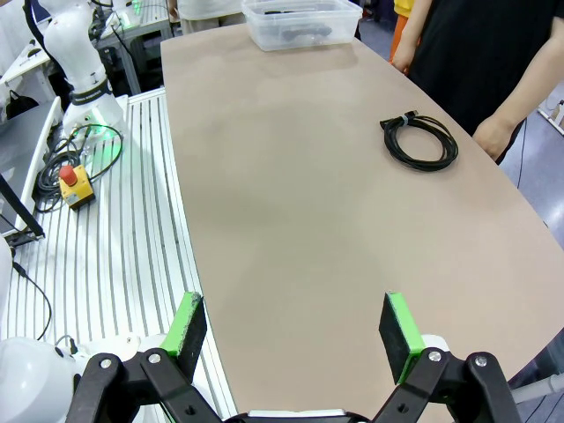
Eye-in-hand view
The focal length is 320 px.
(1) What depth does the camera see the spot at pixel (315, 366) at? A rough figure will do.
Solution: 34 cm
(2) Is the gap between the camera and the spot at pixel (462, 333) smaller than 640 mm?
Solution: yes
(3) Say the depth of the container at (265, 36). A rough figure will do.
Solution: 75 cm
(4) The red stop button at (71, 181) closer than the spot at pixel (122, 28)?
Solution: yes
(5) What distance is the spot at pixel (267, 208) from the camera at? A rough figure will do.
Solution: 48 cm
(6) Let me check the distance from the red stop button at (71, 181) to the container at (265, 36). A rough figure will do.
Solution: 61 cm
